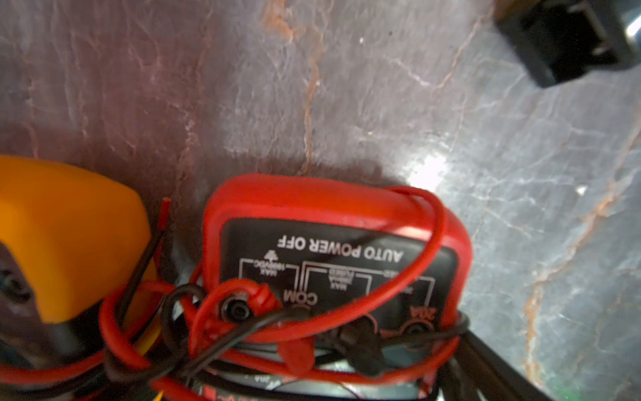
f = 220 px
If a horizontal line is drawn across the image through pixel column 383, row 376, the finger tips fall above it.
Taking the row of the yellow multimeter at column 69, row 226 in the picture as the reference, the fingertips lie below it.
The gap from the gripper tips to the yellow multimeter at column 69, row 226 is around 9 cm.
